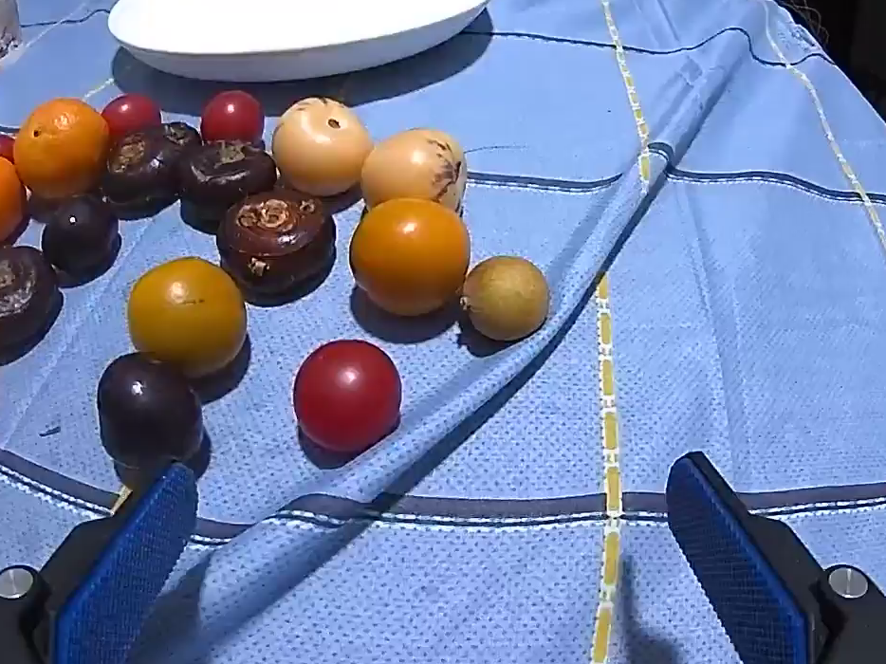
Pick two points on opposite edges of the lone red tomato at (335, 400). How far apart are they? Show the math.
True size: about 2.9 cm
Edge pixels: (293, 400), (401, 400)
Apparent size = 401 - 293 = 108 px
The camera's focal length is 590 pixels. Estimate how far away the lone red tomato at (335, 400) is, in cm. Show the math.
Depth = focal length * true size / apparent size = 590 * 2.9 / 108 = 15.8 cm
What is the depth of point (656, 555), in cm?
13.7
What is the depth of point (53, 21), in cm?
40.3
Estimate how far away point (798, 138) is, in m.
0.278
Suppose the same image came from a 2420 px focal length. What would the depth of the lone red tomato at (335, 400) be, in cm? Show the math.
Depth = focal length * true size / apparent size = 2420 * 2.9 / 108 = 65.0 cm
